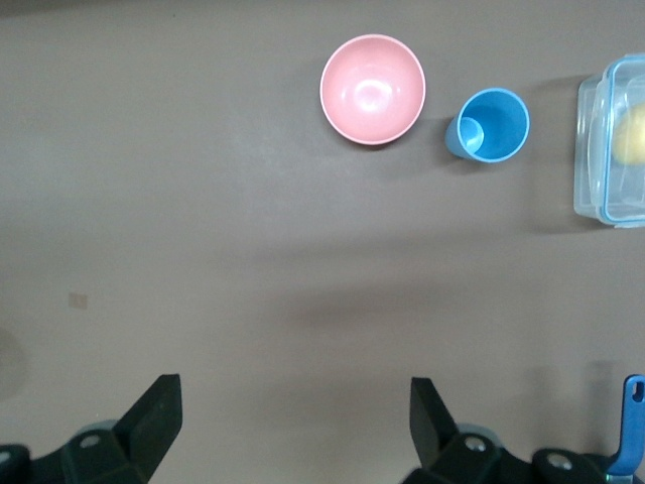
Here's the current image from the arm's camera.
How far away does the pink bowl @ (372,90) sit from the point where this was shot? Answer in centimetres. 53.8
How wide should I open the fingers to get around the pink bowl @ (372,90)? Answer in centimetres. 13.7
